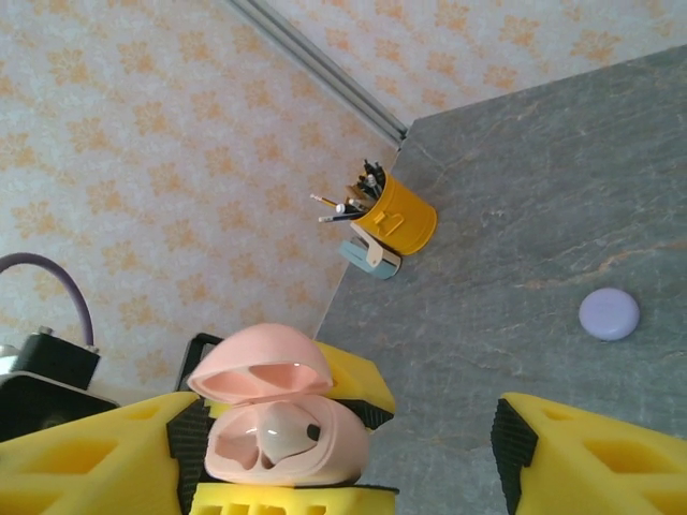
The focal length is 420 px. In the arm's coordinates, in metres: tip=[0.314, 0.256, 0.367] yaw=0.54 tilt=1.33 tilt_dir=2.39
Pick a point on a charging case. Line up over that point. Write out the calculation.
Charging case: at (279, 424)
Spot straight below the gripper: below the image
Error right in the image ≈ -0.027 m
Error up in the image ≈ 0.004 m
Image right, in the arm's axes = (cos(yaw), sin(yaw)) = (cos(0.54), sin(0.54)) = (0.858, 0.514)
Image up, in the arm's axes = (-sin(yaw), cos(yaw)) = (-0.514, 0.858)
Move = error right × image right + error up × image up = -0.027 × (0.858, 0.514) + 0.004 × (-0.514, 0.858) = (-0.025, -0.010) m
Target = tip + move = (0.314, 0.256) + (-0.025, -0.010) = (0.289, 0.246) m
Distance to move = √((-0.025)² + (-0.010)²) = 0.027 m
Already lined up (within 0.02 m)? 0.027 ≥ 0.02, so no
